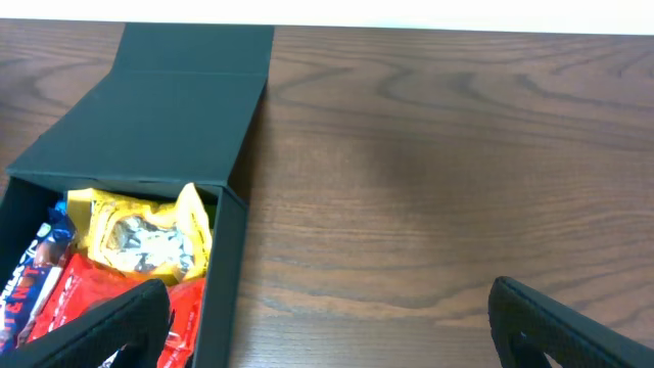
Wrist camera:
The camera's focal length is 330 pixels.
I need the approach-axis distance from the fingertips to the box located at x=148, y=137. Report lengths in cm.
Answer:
Around 23.7 cm
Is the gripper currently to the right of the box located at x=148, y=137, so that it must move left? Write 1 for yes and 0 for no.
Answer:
1
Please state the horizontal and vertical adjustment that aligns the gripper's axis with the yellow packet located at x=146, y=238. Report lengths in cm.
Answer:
16.0 cm left, then 9.7 cm down
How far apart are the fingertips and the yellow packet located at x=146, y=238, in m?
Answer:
Around 0.256 m
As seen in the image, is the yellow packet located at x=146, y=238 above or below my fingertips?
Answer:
Above
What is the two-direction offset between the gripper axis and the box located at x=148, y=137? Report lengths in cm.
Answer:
17.2 cm left, then 2.2 cm down
